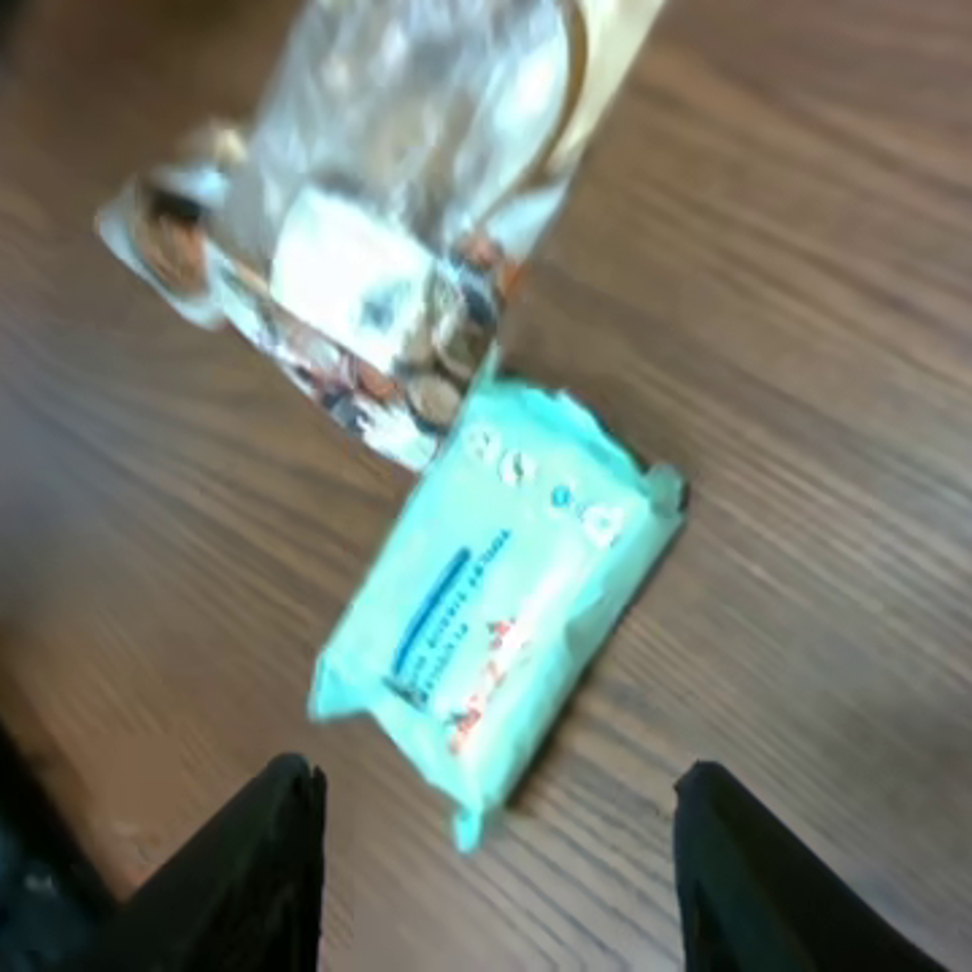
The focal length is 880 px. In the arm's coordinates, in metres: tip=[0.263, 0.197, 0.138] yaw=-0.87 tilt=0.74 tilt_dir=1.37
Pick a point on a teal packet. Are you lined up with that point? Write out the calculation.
Teal packet: at (535, 527)
Where the gripper would land if lowered vertically: (807, 685)
Gap right in the picture ≈ -0.067 m
Gap up in the picture ≈ 0.040 m
Picture right, in the arm's axes = (cos(yaw), sin(yaw)) = (cos(-0.87), sin(-0.87)) = (0.645, -0.764)
Picture up, in the arm's axes = (-sin(yaw), cos(yaw)) = (0.764, 0.645)
Move = gap right * picture right + gap up * picture up = -0.067 * (0.645, -0.764) + 0.040 * (0.764, 0.645) = (-0.013, 0.077) m
Goal = tip + move = (0.263, 0.197) + (-0.013, 0.077) = (0.250, 0.274) m
Length of the move = sqrt((-0.013)^2 + 0.077^2) = 0.078 m
Lined up (within 0.02 m)? 0.078 >= 0.02, so no
